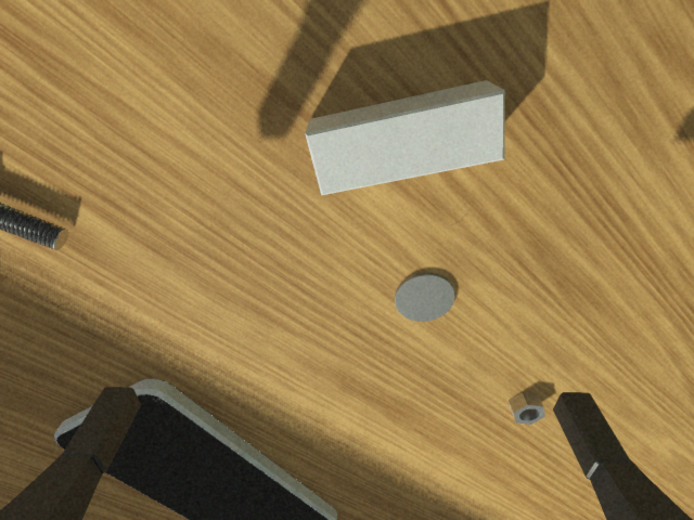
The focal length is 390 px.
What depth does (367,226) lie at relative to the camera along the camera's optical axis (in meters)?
0.13

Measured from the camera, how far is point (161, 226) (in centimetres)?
13.1

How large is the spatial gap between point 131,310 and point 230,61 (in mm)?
101

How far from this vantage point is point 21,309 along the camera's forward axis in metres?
0.15

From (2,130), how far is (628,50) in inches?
6.87

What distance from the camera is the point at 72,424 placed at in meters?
0.18

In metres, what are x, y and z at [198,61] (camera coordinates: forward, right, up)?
(0.104, -0.039, 0.053)

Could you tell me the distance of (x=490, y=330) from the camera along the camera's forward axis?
0.512ft

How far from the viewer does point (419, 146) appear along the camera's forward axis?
10.0cm

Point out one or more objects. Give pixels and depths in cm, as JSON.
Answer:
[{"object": "bolt", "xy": [31, 228], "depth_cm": 12.2}, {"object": "coin", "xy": [424, 297], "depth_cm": 14.4}, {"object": "block", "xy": [408, 138], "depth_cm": 9.9}, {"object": "phone", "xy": [201, 464], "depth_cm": 19.4}, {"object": "nut", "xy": [526, 403], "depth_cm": 17.1}]

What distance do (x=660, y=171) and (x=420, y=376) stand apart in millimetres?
113

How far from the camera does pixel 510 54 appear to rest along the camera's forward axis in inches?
4.05

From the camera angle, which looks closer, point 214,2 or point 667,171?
point 214,2

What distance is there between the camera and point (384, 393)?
6.97 inches

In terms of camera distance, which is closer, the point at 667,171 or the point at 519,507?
the point at 667,171

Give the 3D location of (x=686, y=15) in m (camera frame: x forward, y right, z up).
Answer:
(0.098, 0.085, 0.061)

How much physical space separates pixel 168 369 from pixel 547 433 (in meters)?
0.18

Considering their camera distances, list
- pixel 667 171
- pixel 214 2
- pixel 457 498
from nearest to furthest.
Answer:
pixel 214 2, pixel 667 171, pixel 457 498
